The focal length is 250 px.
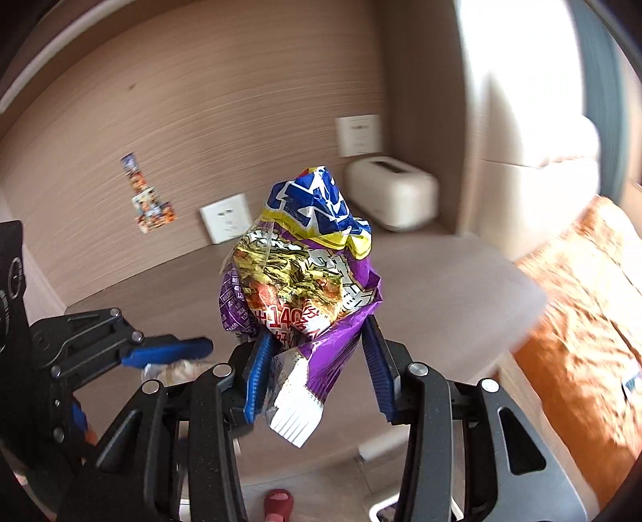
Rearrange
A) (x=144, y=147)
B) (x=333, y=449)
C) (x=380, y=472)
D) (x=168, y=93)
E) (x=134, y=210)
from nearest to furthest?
(x=380, y=472) < (x=333, y=449) < (x=168, y=93) < (x=144, y=147) < (x=134, y=210)

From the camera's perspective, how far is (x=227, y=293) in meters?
0.12

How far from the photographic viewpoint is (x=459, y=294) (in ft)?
0.94

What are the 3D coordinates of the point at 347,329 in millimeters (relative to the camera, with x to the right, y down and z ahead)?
(12, 30, 104)

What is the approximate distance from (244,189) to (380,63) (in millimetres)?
379

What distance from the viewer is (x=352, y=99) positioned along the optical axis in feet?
1.33

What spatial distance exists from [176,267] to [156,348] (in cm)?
37.1

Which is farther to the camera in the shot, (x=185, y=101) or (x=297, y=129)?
(x=297, y=129)

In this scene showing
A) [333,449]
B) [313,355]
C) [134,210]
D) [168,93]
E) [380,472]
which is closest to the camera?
[313,355]

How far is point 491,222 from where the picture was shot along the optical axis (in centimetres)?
50.1

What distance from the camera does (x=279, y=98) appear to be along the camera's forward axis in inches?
14.36

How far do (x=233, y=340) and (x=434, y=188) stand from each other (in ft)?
1.28

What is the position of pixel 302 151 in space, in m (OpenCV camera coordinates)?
(-0.035, -0.209, 0.438)

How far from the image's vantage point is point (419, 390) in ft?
0.21

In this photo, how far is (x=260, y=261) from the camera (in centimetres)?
11.3

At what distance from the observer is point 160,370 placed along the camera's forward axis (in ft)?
0.37

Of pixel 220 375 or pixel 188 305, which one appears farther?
pixel 188 305

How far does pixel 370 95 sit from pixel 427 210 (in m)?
0.26

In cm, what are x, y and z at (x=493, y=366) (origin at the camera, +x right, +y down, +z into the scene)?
(18.7, 11.3, 20.1)

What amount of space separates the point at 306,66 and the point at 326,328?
17.69 inches

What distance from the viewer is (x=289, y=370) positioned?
3.41 inches

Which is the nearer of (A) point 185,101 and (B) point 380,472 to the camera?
(B) point 380,472

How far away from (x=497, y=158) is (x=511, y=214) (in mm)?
144
